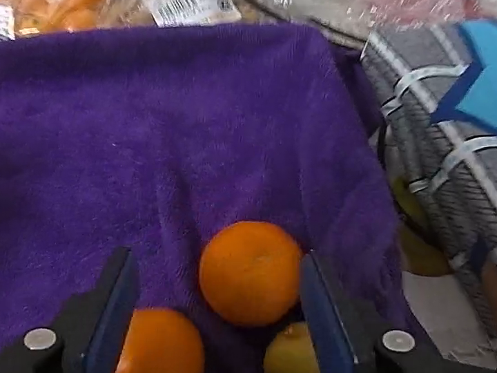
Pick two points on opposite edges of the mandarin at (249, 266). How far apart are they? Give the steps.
Physical size: about 4.0 cm
Endpoints: (243, 327), (255, 222)
Apparent size = sqrt((255 - 243)^2 + (327 - 222)^2) = 106 px
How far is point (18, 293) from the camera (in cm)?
17.1
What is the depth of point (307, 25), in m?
0.232
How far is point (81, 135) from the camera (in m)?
0.231
